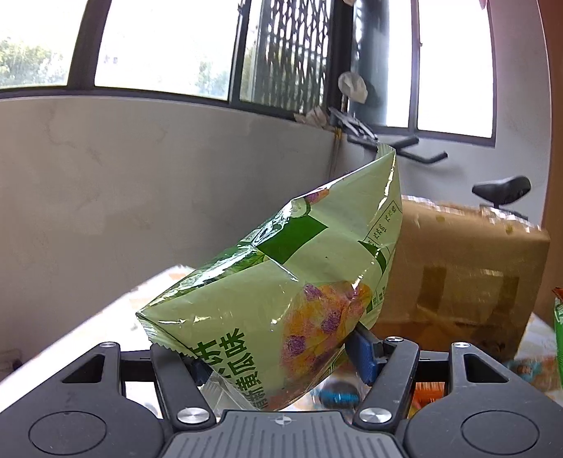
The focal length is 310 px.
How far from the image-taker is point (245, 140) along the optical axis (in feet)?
4.499

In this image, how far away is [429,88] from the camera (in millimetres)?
1476

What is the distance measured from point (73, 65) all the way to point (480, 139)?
1841 millimetres

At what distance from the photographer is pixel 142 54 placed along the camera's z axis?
1113 mm

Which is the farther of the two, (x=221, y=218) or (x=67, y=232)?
(x=221, y=218)

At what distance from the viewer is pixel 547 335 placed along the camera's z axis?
446mm

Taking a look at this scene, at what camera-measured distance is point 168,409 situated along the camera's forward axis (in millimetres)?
60

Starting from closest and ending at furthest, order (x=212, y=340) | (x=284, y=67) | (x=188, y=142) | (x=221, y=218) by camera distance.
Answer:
(x=212, y=340)
(x=188, y=142)
(x=221, y=218)
(x=284, y=67)

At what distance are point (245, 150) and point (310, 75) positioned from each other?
87.4 centimetres

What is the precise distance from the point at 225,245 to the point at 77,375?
135.2 cm

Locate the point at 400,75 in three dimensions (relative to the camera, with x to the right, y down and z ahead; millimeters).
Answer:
(701, -933, 1605)

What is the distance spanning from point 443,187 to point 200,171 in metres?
1.105

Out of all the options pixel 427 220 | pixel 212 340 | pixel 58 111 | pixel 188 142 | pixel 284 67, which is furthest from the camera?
pixel 284 67

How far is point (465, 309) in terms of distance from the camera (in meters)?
0.318

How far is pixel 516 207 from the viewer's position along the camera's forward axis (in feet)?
3.396

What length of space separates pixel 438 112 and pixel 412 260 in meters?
1.503

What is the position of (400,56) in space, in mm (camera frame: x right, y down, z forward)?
(716, -1075, 1589)

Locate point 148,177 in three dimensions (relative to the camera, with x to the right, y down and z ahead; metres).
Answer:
(-0.508, -0.203, 1.103)

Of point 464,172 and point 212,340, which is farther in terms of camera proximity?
point 464,172

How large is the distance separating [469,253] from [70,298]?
48.36 inches

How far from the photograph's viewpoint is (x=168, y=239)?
1207mm

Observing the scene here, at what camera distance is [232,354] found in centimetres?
9.6

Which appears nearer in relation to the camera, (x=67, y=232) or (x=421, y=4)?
(x=67, y=232)
